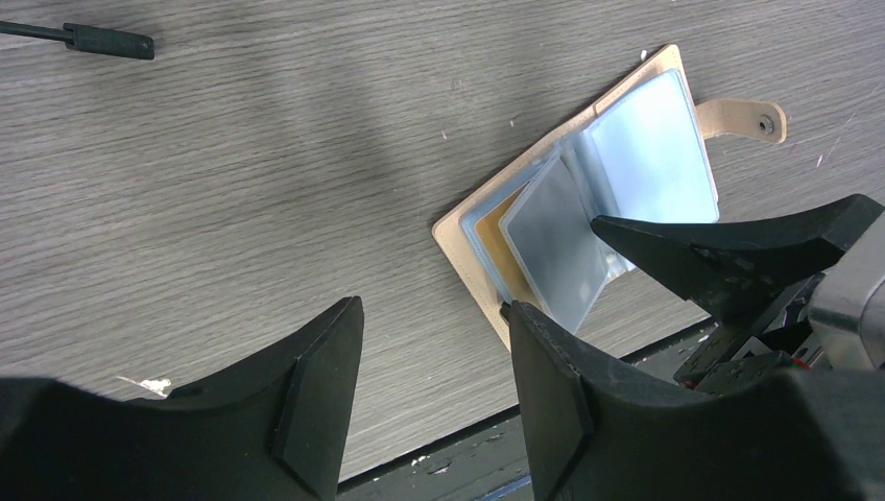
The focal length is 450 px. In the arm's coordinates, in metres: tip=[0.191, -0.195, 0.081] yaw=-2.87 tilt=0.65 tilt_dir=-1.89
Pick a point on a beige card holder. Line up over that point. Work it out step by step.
Beige card holder: at (750, 119)
Where the gripper would land: (377, 244)
Error right in the image ≈ 0.188 m
Error up in the image ≈ 0.053 m
Image right, in the arm's axes = (cos(yaw), sin(yaw)) = (cos(-2.87), sin(-2.87)) = (-0.963, -0.268)
Image up, in the arm's axes = (-sin(yaw), cos(yaw)) = (0.268, -0.963)
Move = error right × image right + error up × image up = 0.188 × (-0.963, -0.268) + 0.053 × (0.268, -0.963) = (-0.167, -0.101) m
Goal = tip + move = (0.191, -0.195) + (-0.167, -0.101) = (0.024, -0.296) m
Distance to move = √((-0.167)² + (-0.101)²) = 0.195 m
Already lined up (within 0.02 m)? 0.195 ≥ 0.02, so no
